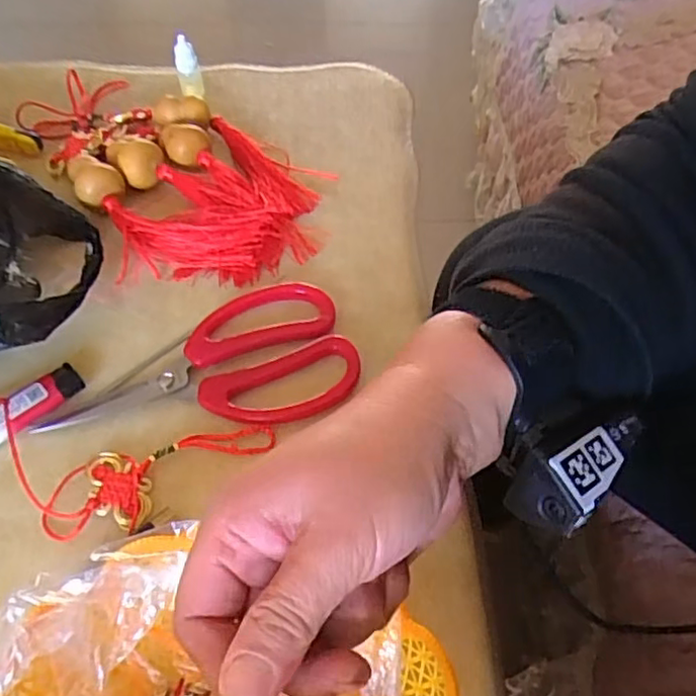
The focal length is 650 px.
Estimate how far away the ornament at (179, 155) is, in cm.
48.5
